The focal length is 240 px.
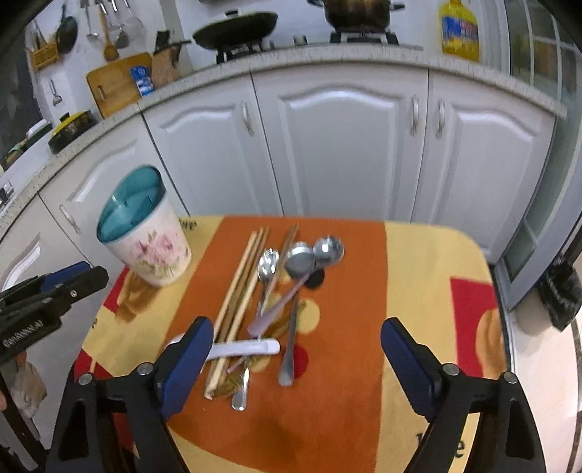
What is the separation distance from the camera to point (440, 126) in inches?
18.12

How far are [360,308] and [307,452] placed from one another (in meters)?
0.160

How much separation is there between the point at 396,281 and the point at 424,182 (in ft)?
1.582

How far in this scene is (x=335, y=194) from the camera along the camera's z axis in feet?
2.385

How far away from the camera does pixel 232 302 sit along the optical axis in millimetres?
269

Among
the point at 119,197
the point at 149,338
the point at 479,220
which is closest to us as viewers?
the point at 149,338

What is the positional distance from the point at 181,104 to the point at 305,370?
76.9cm

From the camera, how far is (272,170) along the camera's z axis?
28.39 inches

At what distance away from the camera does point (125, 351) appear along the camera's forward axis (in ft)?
0.765

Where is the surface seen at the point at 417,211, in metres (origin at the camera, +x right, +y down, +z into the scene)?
(0.402, -0.088, 0.672)

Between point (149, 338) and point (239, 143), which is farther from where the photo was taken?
point (239, 143)

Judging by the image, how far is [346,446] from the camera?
138mm

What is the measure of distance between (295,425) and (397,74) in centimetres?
65.3

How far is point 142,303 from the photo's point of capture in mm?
290

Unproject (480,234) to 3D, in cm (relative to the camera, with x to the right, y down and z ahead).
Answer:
(67.0, -2.5, 63.7)

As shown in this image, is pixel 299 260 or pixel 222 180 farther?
pixel 222 180

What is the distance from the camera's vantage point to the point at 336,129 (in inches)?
22.43

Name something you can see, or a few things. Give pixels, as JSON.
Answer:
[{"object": "black bin", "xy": [561, 292]}, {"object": "oil bottle", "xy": [459, 24]}]
